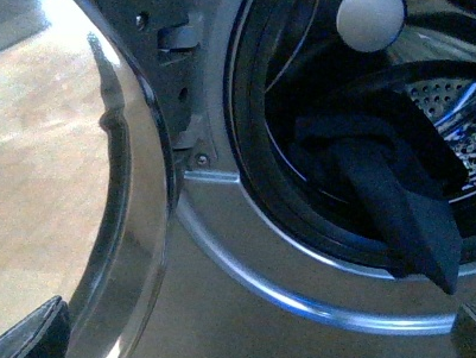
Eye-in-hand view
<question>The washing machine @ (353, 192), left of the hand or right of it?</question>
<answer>right</answer>
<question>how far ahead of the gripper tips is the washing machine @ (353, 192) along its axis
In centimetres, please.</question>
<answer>about 38.4 cm</answer>
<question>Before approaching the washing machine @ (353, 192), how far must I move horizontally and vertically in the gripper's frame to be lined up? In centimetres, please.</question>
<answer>14.4 cm right; 15.2 cm down</answer>
